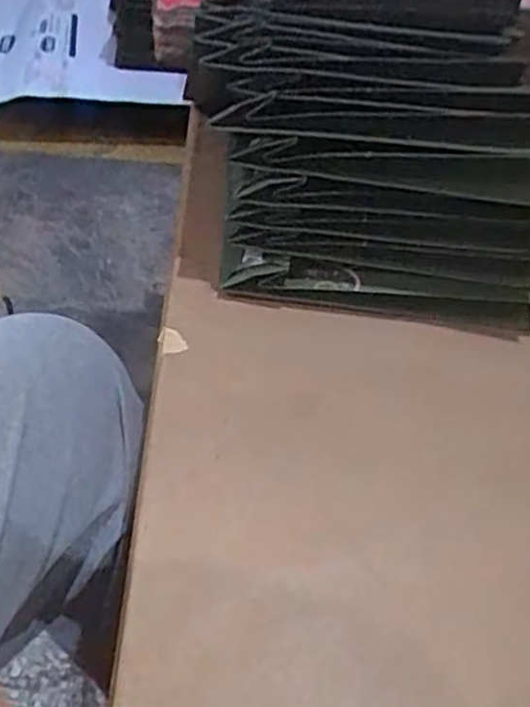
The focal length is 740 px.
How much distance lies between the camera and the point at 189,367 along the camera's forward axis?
1.829ft

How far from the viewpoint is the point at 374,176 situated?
0.588 meters

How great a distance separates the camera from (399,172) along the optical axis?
584 mm

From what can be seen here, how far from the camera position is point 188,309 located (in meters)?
0.604

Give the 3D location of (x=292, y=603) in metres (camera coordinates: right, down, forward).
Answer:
(0.016, 0.146, 0.429)

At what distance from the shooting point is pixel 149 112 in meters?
1.866

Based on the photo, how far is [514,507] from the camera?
1.609ft

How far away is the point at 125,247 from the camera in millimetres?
1705

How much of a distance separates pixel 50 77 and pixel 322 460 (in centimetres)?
165.7

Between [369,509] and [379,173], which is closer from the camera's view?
[369,509]

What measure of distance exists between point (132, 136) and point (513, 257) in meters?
1.484

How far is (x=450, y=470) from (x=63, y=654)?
349 millimetres

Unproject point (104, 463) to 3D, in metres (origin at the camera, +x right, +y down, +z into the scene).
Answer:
(-0.112, 0.077, 0.516)

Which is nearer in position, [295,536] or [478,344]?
[295,536]

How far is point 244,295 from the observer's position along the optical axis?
24.16 inches

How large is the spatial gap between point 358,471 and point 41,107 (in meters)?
1.687

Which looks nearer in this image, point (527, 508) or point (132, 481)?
point (527, 508)

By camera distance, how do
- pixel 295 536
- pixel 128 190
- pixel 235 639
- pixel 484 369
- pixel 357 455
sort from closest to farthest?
1. pixel 235 639
2. pixel 295 536
3. pixel 357 455
4. pixel 484 369
5. pixel 128 190

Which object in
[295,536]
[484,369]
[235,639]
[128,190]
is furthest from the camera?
[128,190]

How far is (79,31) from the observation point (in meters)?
1.936

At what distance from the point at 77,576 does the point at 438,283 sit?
14.25 inches

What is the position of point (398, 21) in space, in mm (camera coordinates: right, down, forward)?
(111, -276, 629)

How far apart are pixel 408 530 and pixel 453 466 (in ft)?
0.201
